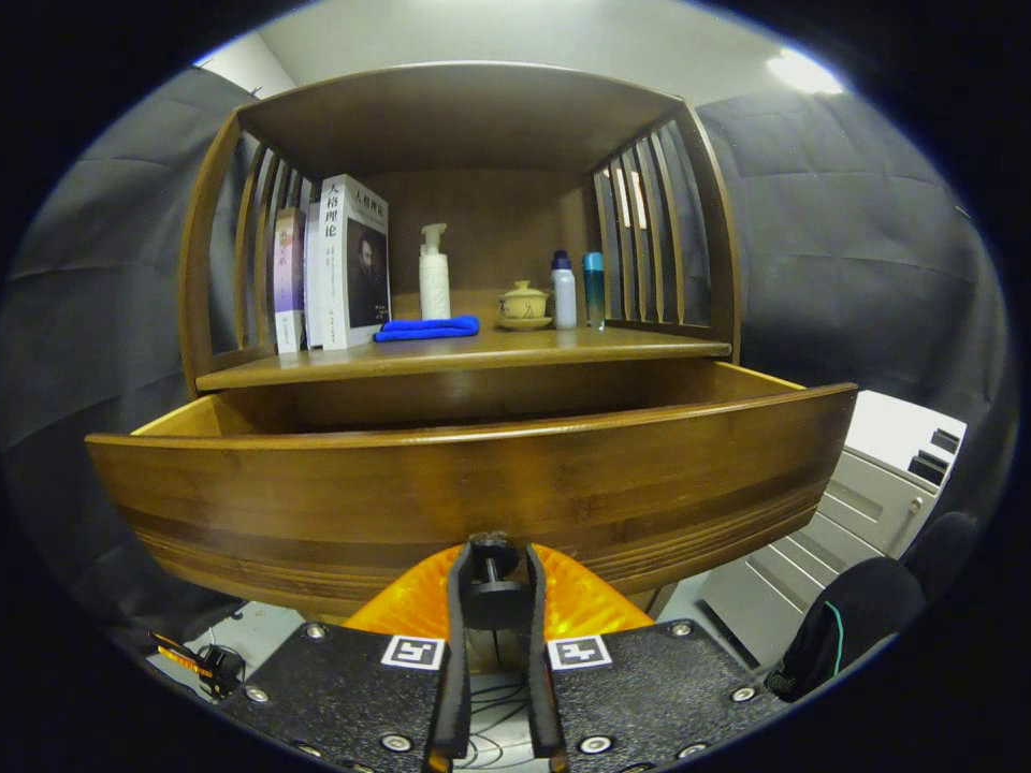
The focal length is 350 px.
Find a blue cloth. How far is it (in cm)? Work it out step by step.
Pixel: (426, 329)
Edge pixels: (375, 334), (479, 324)
Apparent size = √((479 − 375)² + (334 − 324)²) = 104 px
True size ≈ 14.2 cm
Distance = focal length × true size ÷ apparent size = 350 × 14.2 ÷ 104 = 47.8 cm
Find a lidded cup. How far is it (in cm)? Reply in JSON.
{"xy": [523, 303], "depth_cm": 48.8}
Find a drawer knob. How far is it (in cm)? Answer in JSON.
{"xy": [491, 556], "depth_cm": 13.3}
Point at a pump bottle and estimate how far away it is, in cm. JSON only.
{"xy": [433, 274], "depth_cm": 47.9}
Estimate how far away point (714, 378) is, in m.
0.306
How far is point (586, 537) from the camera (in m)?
0.151
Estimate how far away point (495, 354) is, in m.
0.278
